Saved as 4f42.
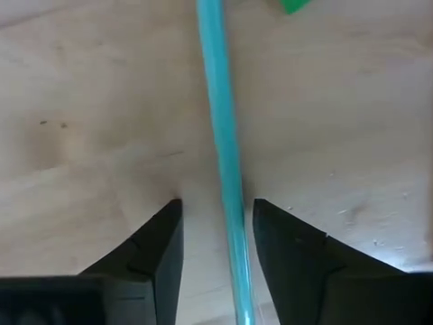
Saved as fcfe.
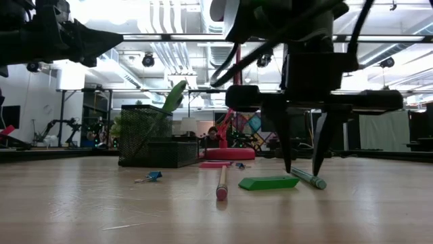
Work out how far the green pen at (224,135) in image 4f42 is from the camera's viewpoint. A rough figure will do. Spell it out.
Four inches

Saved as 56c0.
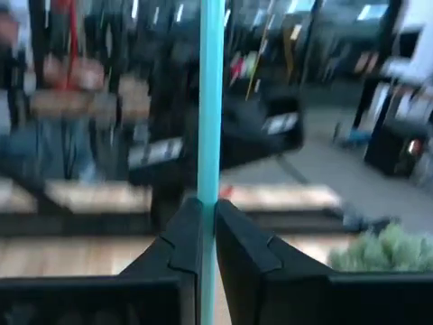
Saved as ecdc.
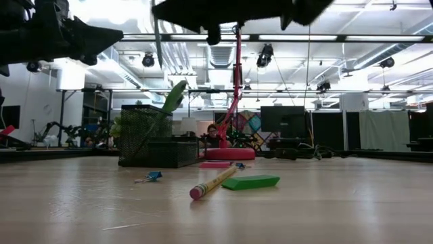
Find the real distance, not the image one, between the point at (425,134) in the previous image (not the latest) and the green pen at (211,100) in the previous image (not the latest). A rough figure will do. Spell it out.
One hundred thirty-four inches

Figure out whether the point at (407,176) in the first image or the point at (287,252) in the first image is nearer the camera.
The point at (287,252) in the first image

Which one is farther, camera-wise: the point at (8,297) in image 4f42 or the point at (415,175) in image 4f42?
The point at (415,175) in image 4f42

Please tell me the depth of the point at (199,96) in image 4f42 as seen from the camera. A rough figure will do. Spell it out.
Four inches

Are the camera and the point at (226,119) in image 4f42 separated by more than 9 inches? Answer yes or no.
No

